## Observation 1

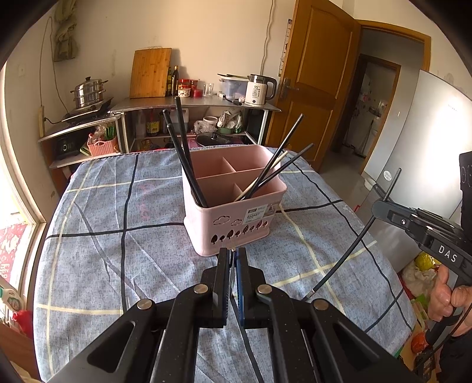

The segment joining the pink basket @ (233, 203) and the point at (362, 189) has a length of 101.7 inches.
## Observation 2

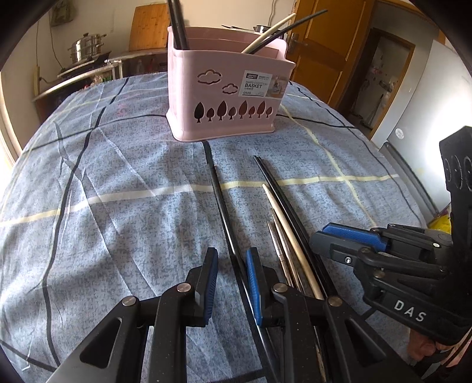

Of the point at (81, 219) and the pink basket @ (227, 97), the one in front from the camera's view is the point at (81, 219).
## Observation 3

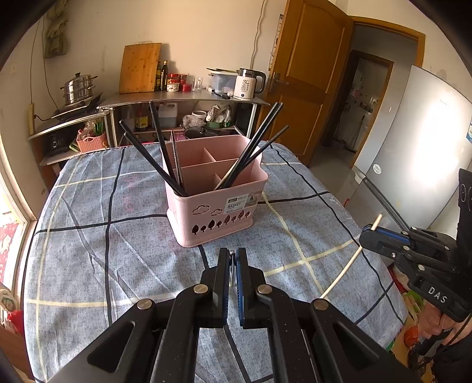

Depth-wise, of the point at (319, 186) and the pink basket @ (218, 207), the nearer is the pink basket @ (218, 207).
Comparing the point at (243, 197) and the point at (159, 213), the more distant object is the point at (159, 213).
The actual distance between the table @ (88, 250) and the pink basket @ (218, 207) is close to 9.6 inches.
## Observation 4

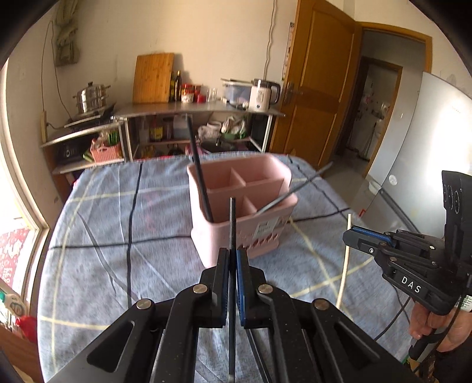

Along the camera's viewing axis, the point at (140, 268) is 10.1 inches out.
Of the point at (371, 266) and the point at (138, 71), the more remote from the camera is the point at (138, 71).
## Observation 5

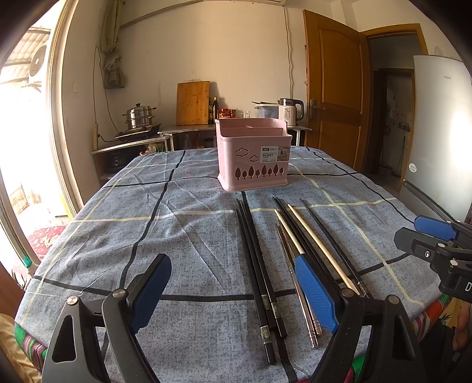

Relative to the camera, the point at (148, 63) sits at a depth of 48.5 inches.
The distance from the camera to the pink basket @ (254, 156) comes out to 13.6 inches.
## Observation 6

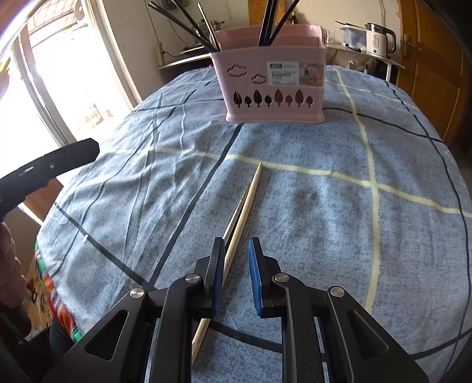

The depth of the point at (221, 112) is 11.1 inches.
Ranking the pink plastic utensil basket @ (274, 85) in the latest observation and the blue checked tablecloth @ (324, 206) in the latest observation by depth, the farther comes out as the pink plastic utensil basket.
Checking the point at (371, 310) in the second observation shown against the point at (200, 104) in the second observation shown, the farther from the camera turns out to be the point at (200, 104) in the second observation shown.
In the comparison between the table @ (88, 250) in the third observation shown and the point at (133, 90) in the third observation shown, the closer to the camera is the table @ (88, 250) in the third observation shown.
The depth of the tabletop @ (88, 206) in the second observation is 5.0 inches.
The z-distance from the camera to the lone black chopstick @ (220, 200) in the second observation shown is 6.2 inches.
